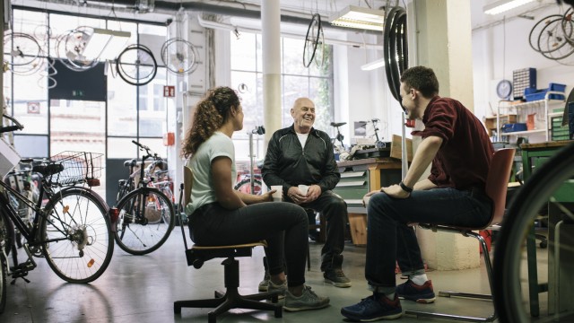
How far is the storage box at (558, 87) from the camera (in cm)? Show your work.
Edges: (548, 86), (566, 87)
True span ≈ 31.3 cm
Span in pixels = √((566 - 548)² + (87 - 86)²) = 18 px
Focal length ≈ 490 px
Distance = focal length × true span / span in pixels = 490 × 31.3 / 18 = 852.1 cm
